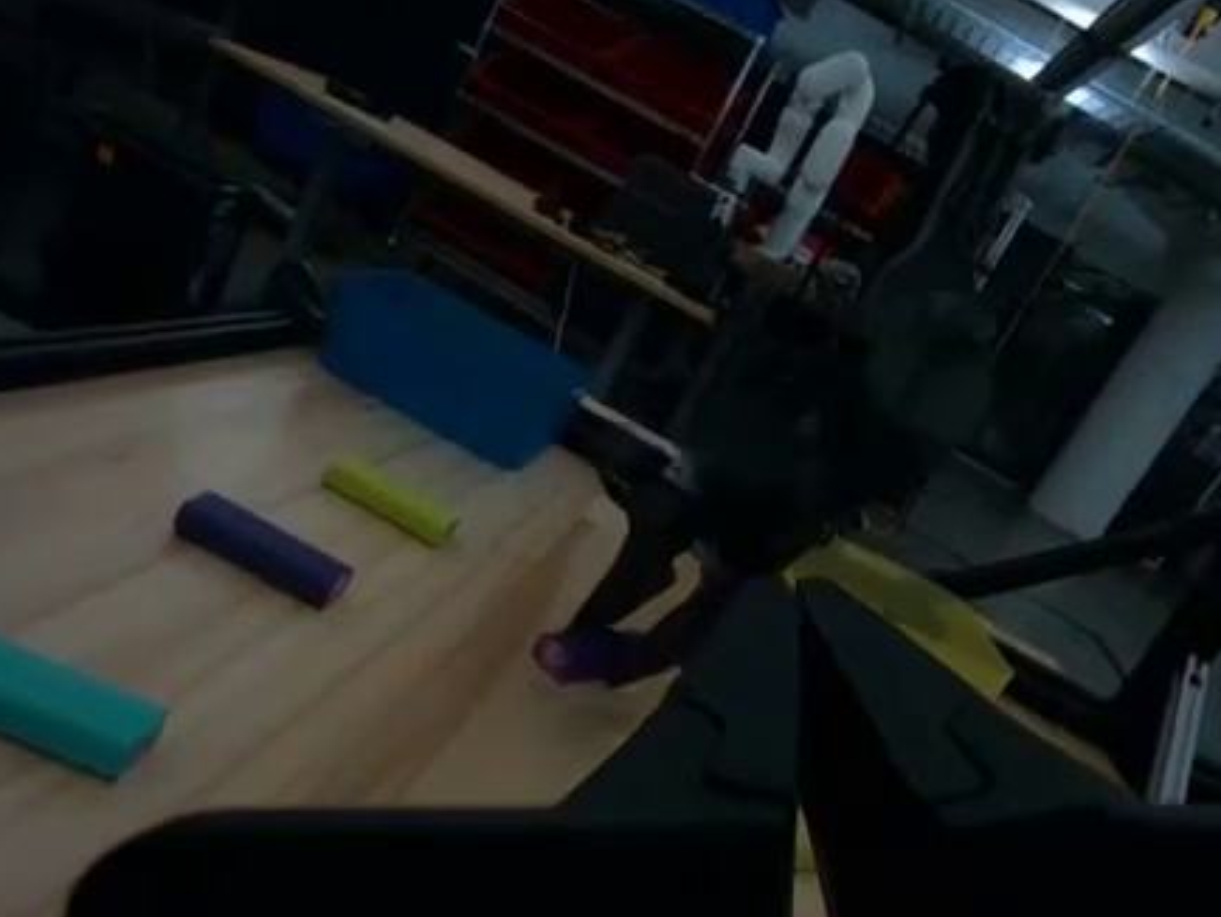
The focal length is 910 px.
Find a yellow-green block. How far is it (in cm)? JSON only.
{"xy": [355, 482], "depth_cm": 51.5}
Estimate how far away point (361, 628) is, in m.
0.413
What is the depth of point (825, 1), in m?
4.442
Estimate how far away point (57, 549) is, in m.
0.358
